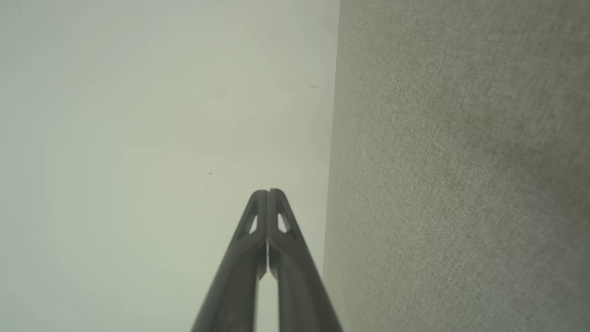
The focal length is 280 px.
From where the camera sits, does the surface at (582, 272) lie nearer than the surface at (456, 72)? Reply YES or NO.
YES
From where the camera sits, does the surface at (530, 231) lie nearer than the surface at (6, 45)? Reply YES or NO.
YES
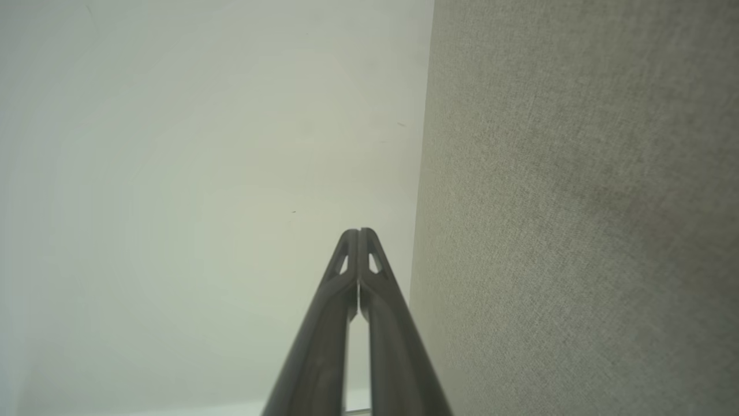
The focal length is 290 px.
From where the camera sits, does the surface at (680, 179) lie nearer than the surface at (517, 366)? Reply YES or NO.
YES
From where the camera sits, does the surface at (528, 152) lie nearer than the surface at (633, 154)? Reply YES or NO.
NO
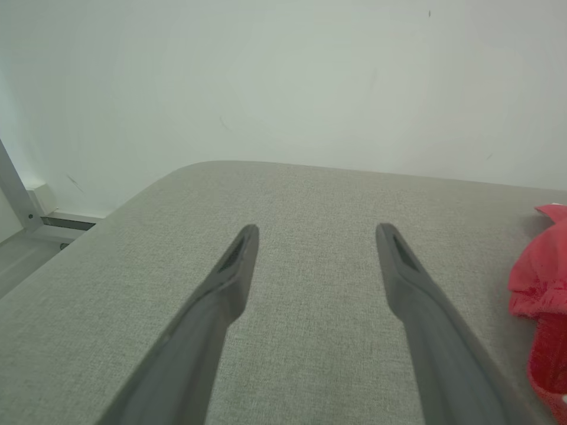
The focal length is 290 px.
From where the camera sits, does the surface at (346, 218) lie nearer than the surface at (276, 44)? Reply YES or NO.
YES
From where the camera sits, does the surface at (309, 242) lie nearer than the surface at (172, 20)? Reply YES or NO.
YES
